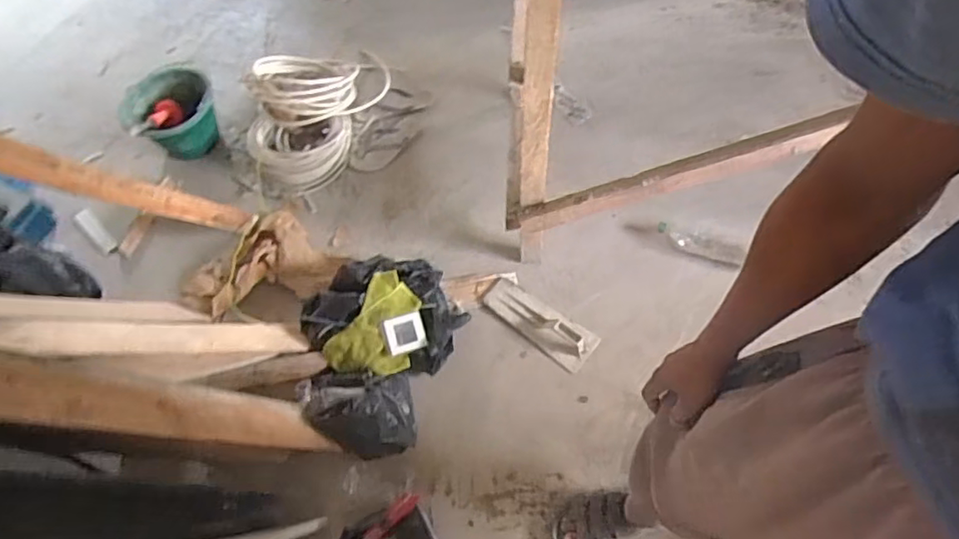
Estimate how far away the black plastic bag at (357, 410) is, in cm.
134.8
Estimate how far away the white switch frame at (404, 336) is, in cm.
142.7
